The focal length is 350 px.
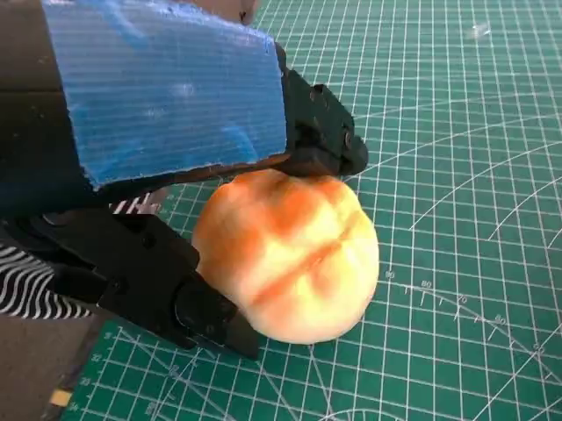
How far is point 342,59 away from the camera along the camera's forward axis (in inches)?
9.50

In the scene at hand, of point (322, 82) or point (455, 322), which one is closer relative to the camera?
point (455, 322)

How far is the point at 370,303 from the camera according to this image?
0.151 metres

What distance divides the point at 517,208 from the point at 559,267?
0.104 ft

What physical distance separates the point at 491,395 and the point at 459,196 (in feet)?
0.296

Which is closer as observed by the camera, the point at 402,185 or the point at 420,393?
the point at 420,393

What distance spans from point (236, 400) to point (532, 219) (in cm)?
15.7

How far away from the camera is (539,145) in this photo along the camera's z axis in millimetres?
183

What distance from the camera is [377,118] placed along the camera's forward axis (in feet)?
0.680

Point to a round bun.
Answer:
(290,254)

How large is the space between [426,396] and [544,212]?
10.5 centimetres

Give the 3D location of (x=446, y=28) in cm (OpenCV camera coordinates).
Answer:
(12.0, -13.3, 24.6)

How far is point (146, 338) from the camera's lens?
0.153 meters

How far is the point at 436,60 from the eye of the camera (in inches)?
9.02

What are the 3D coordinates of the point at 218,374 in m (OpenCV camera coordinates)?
(-0.026, 0.067, 0.143)

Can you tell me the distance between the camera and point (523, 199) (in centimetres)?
16.8

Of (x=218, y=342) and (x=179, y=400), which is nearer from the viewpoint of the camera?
(x=218, y=342)

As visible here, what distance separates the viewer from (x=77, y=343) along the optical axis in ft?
0.511
